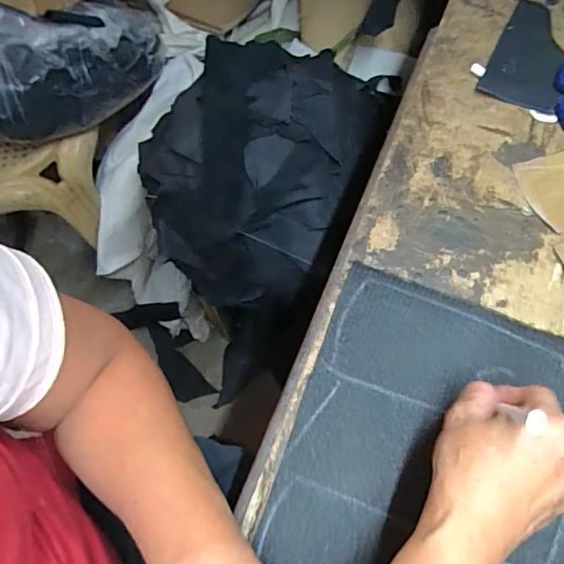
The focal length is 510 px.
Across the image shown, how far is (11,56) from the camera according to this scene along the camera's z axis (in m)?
0.76

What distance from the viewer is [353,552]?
30.7 cm

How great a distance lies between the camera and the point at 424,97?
0.47m

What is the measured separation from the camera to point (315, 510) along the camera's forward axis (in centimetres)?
32.1

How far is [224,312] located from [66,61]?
0.61 m

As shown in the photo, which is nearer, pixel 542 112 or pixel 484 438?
pixel 484 438

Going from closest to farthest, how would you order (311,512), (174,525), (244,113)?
1. (174,525)
2. (311,512)
3. (244,113)

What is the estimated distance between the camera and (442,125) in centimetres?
45.0

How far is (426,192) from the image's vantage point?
420 mm

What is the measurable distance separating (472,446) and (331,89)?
1.748 feet

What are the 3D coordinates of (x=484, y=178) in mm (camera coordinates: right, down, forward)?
(177, -90, 423)

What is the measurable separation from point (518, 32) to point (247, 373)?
2.724 ft

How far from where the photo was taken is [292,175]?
0.63 m

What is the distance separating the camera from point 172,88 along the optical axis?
921 millimetres

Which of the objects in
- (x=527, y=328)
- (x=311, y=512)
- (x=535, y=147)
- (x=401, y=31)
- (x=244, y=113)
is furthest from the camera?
(x=401, y=31)

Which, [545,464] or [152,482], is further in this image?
[152,482]

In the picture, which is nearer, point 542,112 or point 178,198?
point 542,112

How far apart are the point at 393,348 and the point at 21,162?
742 millimetres

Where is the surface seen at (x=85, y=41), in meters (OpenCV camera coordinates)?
(-0.289, -0.363, 0.794)

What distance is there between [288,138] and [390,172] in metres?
0.23

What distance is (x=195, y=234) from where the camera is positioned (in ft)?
2.29

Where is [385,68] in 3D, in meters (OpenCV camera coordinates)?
(0.178, -0.359, 0.835)

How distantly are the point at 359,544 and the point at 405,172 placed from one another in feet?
0.95
